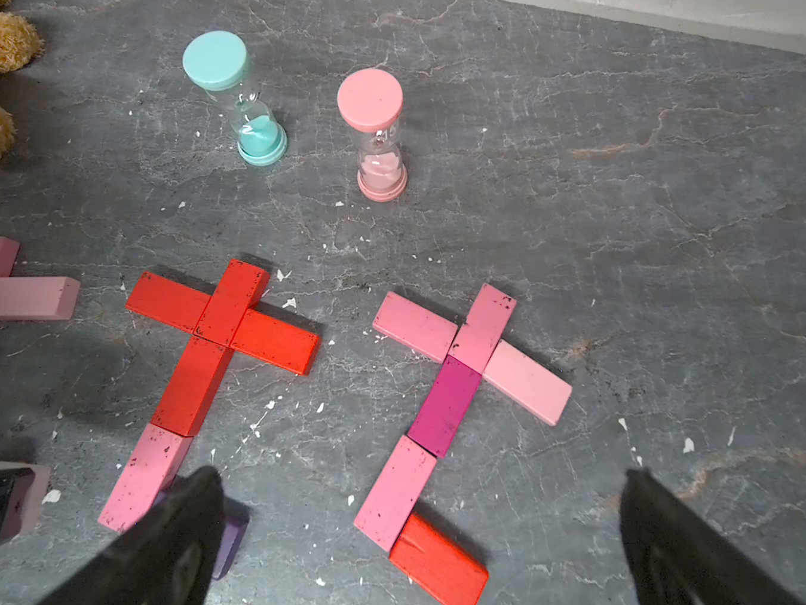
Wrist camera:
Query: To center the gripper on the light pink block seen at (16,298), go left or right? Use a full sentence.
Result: The side of the gripper that the light pink block seen at (16,298) is on is the left.
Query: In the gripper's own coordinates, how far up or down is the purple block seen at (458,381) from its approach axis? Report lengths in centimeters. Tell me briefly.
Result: Go 11.5 centimeters down.
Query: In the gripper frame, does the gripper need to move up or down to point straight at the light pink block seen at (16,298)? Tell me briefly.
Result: Move down.
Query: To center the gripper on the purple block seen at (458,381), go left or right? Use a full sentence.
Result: The side of the gripper that the purple block seen at (458,381) is on is the right.
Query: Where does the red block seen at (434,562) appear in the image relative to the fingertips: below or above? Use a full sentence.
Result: The red block seen at (434,562) appears below the fingertips in the image.
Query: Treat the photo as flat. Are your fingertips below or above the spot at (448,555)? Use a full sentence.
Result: In the photo, the fingertips are above the spot at (448,555).
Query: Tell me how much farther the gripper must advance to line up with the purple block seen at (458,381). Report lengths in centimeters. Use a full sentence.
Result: To be level with the purple block seen at (458,381), the gripper must still advance 16.0 centimeters.
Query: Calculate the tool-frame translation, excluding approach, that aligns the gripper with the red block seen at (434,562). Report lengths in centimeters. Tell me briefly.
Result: Shift 0.3 centimeters right and 18.8 centimeters down.
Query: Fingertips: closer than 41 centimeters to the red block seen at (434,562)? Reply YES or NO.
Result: YES
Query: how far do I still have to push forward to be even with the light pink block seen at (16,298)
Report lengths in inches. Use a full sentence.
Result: The along-axis distance from the fingertips to the light pink block seen at (16,298) works out to 7.7 inches.
